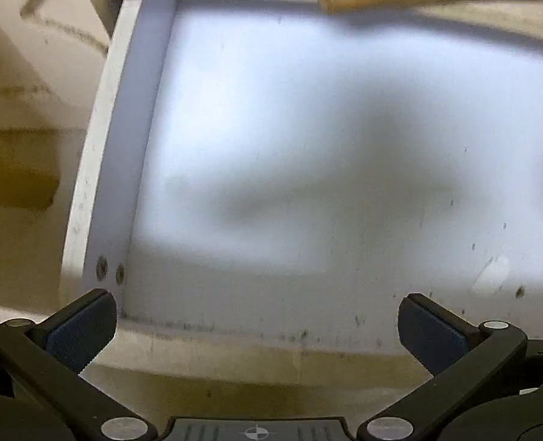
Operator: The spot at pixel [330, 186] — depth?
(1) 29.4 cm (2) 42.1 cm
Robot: 1
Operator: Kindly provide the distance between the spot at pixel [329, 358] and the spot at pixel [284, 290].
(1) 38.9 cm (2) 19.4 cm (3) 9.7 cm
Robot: 3
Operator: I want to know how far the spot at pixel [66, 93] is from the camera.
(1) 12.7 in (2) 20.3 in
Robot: 1
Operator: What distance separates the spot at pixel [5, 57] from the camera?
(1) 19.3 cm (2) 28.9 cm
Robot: 2
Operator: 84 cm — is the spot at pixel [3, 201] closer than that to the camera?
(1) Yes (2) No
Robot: 1
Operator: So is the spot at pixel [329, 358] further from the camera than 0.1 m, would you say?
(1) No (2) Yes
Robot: 2
